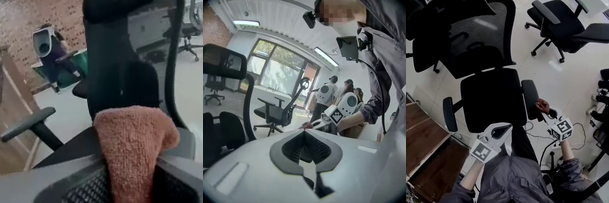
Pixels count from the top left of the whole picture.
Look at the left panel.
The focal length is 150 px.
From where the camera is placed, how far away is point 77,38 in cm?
314.1

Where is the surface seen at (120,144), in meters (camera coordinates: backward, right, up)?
(-0.084, 0.010, -0.025)

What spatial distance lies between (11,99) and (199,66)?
2.106 meters

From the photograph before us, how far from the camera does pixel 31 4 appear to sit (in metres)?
2.723

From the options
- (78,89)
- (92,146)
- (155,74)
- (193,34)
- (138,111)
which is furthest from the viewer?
(193,34)

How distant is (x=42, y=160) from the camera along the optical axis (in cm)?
61.1

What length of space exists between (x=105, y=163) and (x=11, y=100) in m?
1.414

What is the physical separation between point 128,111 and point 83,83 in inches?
48.86

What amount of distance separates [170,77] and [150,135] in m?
0.381

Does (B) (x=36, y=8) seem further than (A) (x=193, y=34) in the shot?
Yes

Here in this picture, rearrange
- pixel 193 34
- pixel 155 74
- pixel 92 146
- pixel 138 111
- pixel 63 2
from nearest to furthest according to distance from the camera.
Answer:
pixel 138 111 → pixel 155 74 → pixel 92 146 → pixel 193 34 → pixel 63 2

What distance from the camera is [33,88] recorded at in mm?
3619

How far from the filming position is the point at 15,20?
9.389 ft

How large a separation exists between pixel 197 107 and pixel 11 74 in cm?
171.7

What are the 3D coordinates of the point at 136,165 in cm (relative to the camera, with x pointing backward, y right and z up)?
(-8.1, 1.9, -3.8)

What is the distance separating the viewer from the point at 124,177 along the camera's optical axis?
8.3 centimetres

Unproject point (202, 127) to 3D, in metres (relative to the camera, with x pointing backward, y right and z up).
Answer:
(-0.873, 0.698, -0.204)

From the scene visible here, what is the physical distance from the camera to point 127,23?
1.689 ft

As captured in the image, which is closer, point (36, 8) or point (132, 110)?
point (132, 110)

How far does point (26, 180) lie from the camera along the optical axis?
0.071 meters

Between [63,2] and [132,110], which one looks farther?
[63,2]

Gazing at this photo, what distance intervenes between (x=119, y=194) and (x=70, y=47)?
3478 mm

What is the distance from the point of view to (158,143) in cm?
8.5
